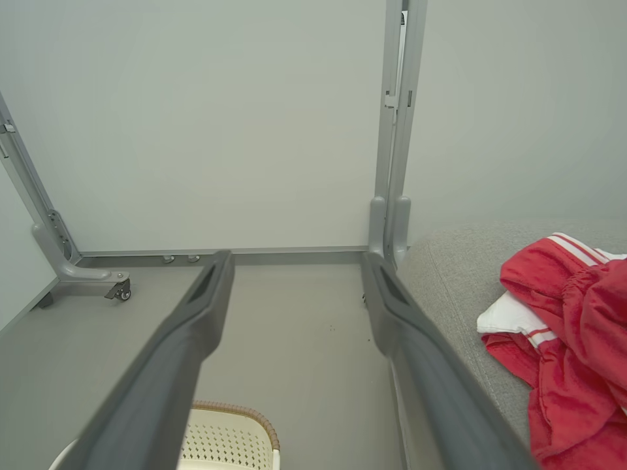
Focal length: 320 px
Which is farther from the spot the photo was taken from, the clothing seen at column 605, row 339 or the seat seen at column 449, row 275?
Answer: The seat is deeper.
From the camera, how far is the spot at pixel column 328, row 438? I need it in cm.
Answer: Approximately 58.3 cm.
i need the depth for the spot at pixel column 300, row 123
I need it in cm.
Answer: It's 78.1 cm away.
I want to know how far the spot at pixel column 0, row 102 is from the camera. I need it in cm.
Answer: The camera is 71.4 cm from the spot at pixel column 0, row 102.
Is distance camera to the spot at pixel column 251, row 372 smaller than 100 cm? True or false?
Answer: true
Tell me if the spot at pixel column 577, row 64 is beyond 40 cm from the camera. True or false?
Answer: true
